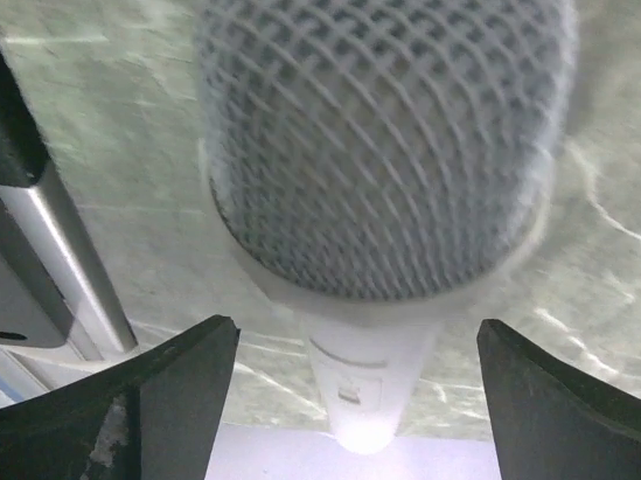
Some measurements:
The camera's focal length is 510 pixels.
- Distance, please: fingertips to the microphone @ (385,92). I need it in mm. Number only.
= 90
